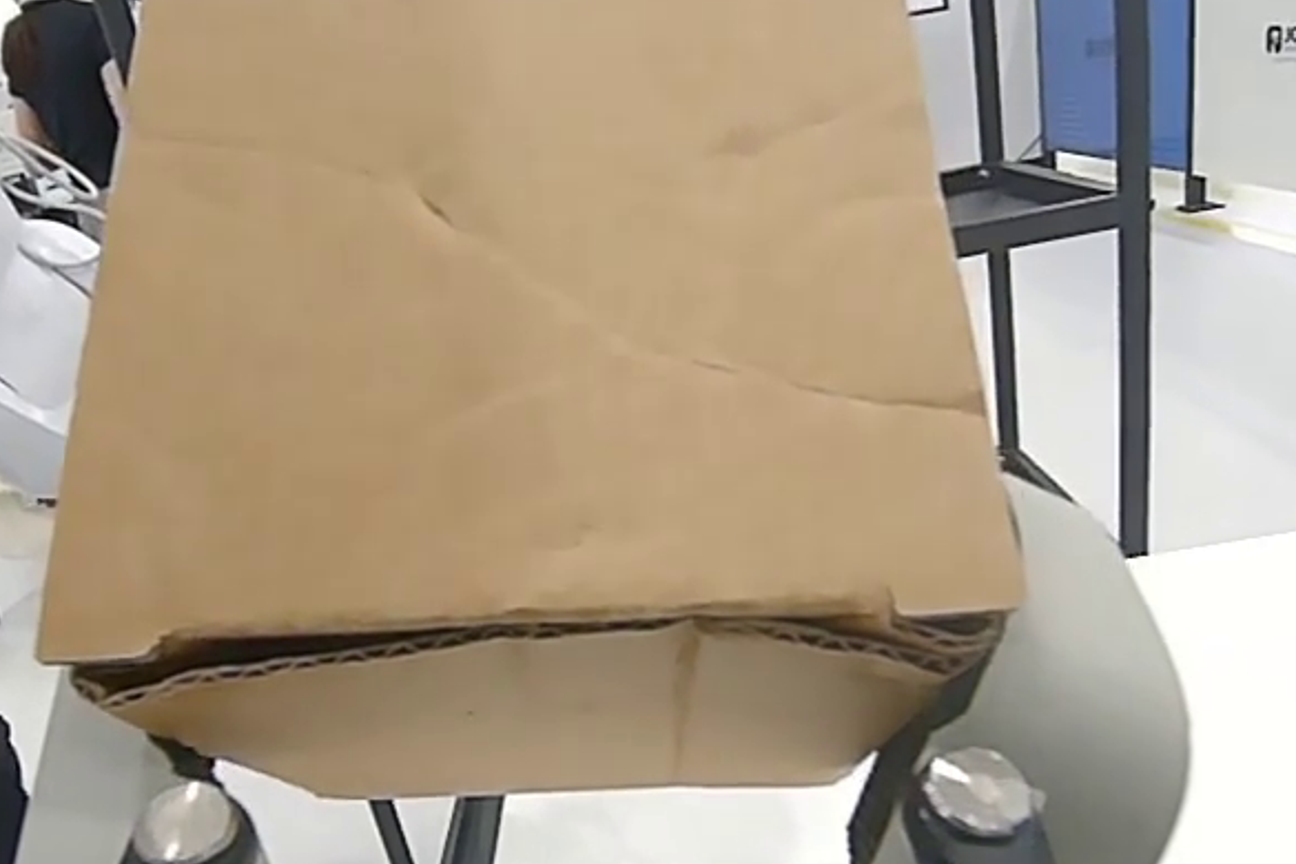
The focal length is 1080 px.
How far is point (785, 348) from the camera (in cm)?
9.0
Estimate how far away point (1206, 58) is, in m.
3.472
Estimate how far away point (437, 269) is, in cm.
9.4
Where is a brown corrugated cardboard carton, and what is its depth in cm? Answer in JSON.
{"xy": [521, 300], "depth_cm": 9.3}
